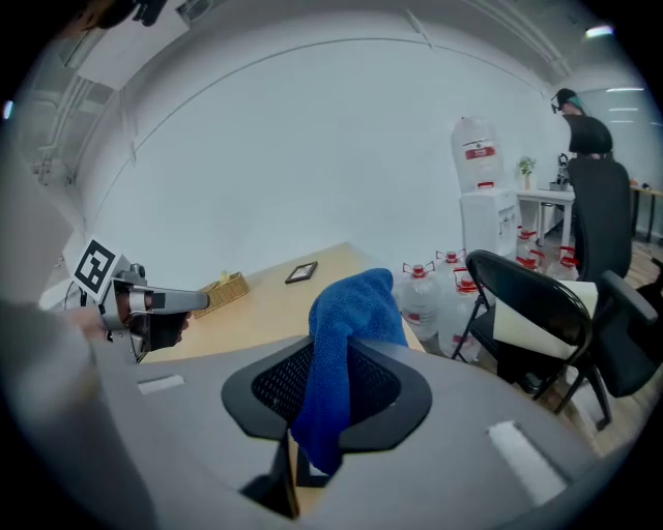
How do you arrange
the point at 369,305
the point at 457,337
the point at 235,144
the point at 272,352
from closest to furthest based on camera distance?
the point at 272,352
the point at 369,305
the point at 457,337
the point at 235,144

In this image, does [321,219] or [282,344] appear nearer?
[282,344]

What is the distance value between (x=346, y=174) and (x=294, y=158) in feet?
1.01

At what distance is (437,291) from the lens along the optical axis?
2.614 ft

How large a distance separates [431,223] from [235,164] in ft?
4.22

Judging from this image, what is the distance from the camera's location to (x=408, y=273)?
2.912ft

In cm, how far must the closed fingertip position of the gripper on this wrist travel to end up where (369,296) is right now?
4.4

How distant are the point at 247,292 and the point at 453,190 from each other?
140.2 centimetres

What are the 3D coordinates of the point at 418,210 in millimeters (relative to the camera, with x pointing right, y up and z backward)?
(554, 323, -898)

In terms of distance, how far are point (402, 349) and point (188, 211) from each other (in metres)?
1.32

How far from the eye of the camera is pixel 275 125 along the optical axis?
0.70m

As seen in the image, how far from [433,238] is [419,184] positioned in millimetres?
372

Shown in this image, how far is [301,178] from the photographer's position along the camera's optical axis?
81.9 centimetres

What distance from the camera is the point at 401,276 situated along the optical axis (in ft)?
3.06

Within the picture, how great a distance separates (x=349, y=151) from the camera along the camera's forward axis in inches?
30.72

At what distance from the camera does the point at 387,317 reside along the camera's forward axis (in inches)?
4.26

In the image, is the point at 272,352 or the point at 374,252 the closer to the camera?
the point at 272,352

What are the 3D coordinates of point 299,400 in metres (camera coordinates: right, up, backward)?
(-0.021, -0.093, -0.084)

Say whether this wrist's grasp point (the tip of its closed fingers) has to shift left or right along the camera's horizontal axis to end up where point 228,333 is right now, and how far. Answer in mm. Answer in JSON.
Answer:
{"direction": "left", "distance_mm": 316}

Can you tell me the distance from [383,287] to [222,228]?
1.09 m

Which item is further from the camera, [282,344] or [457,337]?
[457,337]

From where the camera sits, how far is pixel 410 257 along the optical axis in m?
0.99

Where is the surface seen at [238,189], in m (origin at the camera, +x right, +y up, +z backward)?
(-0.551, 0.428, -0.813)

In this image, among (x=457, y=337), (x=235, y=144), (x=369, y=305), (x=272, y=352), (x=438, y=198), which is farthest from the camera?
(x=438, y=198)

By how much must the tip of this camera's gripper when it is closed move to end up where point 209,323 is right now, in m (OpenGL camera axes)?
(-0.482, -0.199, -0.410)

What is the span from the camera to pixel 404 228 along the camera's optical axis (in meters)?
0.93

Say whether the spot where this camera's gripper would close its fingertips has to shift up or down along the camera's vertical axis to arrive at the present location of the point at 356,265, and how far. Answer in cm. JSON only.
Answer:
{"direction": "up", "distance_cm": 3.7}
